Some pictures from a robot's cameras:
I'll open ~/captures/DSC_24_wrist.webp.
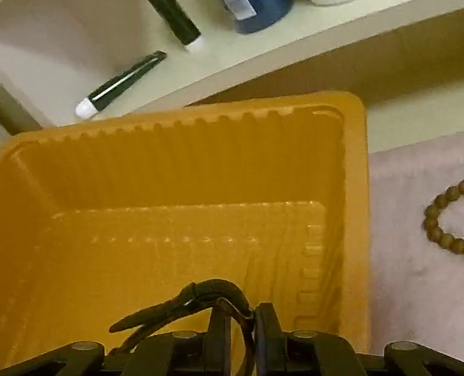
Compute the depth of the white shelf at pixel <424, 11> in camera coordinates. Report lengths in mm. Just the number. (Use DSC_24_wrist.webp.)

202

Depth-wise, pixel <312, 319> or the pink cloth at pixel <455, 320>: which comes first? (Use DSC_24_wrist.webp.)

pink cloth at pixel <455, 320>

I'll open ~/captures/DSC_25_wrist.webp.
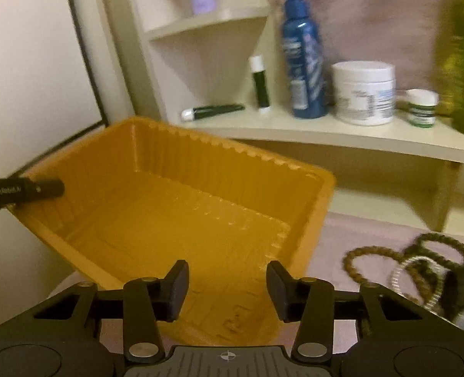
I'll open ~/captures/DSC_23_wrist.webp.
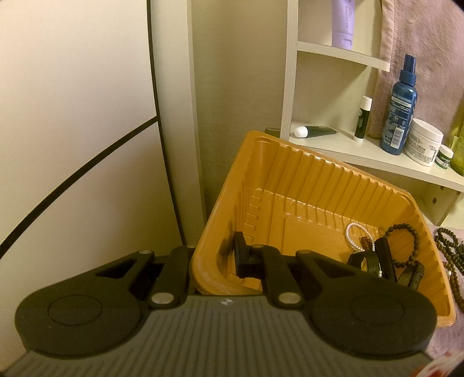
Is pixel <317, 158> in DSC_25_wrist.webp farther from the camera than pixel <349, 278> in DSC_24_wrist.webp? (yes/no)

Yes.

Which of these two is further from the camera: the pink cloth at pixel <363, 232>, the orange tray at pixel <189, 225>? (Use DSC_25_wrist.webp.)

orange tray

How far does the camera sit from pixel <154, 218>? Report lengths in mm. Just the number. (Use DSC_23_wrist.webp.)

390

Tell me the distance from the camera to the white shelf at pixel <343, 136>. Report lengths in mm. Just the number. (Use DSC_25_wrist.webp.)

253

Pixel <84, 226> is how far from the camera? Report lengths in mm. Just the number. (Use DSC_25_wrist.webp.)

301

